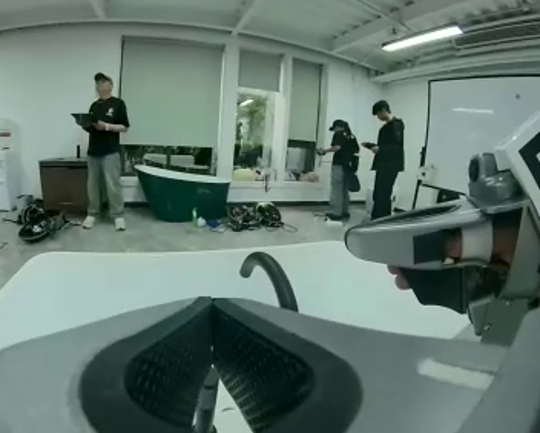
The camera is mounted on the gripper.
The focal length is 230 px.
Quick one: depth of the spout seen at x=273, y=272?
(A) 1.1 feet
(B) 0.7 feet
(A) 1.1 feet
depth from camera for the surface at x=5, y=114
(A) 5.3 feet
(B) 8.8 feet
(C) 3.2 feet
(A) 5.3 feet
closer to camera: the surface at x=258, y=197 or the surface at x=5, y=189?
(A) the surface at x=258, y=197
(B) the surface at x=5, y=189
(B) the surface at x=5, y=189
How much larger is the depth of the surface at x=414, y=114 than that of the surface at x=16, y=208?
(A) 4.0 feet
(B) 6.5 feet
(B) 6.5 feet
